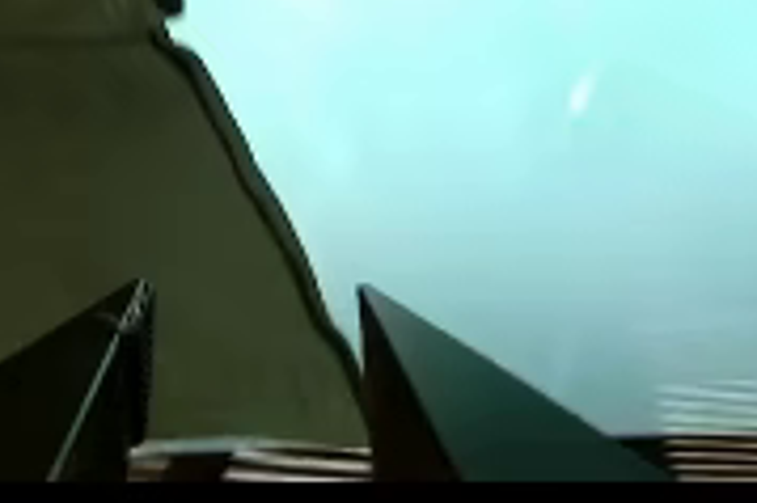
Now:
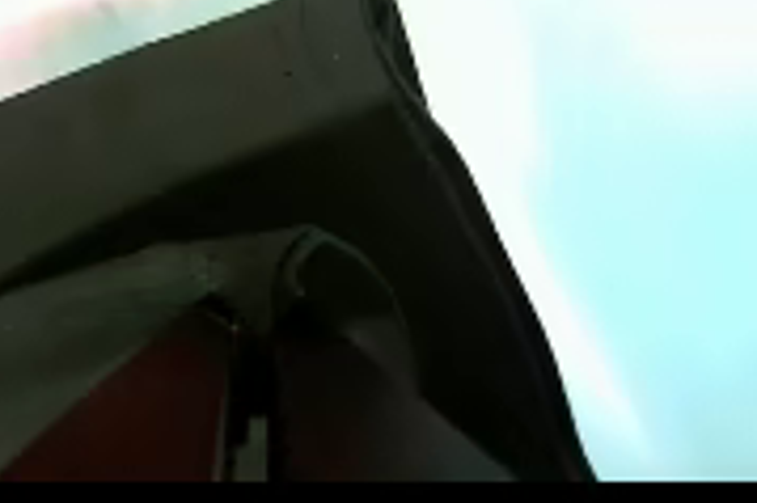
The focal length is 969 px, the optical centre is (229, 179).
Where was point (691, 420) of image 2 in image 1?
out of view
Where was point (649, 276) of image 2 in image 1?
out of view
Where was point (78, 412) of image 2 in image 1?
on the gripper
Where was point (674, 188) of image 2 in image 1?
out of view
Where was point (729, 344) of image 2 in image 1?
out of view
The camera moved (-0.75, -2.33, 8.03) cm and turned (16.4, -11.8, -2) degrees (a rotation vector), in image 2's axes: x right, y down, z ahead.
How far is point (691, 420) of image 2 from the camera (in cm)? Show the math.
Same point in image 1: out of view, so can't triangulate
Depth by eye ≈ 20.5 cm
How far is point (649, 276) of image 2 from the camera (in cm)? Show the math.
Same point in image 1: out of view, so can't triangulate
Depth by eye ≈ 20.3 cm
